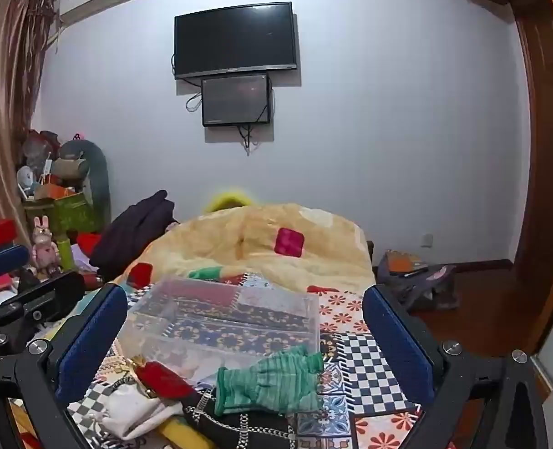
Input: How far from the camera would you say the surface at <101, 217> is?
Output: Maybe 168.7cm.
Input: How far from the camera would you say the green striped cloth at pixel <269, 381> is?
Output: Maybe 24.7cm.
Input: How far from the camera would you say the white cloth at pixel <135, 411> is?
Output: Maybe 21.3cm.
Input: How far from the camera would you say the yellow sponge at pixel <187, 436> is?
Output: Maybe 20.9cm.
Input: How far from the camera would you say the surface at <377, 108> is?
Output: Maybe 147.7cm.
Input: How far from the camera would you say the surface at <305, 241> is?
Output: Maybe 86.6cm.
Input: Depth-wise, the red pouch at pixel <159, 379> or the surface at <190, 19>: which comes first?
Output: Should be the red pouch at pixel <159, 379>.
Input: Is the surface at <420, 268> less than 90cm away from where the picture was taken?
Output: no
